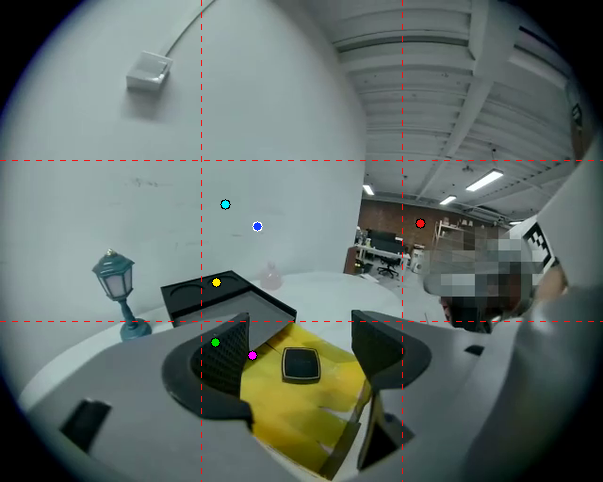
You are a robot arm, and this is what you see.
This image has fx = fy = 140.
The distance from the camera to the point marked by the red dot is 417.4 cm.
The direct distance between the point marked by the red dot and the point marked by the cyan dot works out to 586.9 cm.
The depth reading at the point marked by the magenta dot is 22.2 cm.
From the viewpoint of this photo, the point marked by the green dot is 4.0 cm away.
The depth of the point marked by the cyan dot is 39.8 cm.
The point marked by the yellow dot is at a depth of 33.2 cm.
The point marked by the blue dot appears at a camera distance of 51.9 cm.
